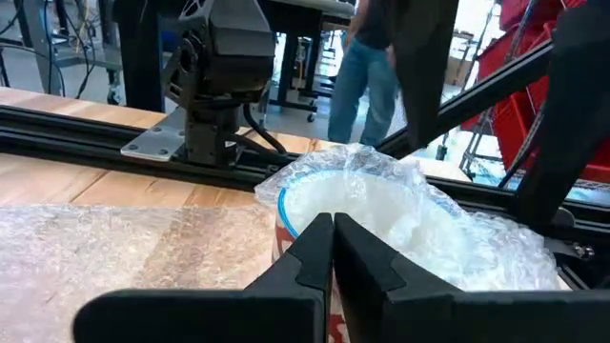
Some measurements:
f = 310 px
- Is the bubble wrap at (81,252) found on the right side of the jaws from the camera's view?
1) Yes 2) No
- 2
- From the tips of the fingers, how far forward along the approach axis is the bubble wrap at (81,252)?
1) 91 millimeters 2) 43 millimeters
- 1
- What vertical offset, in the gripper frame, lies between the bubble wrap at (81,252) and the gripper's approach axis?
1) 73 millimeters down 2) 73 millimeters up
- 1
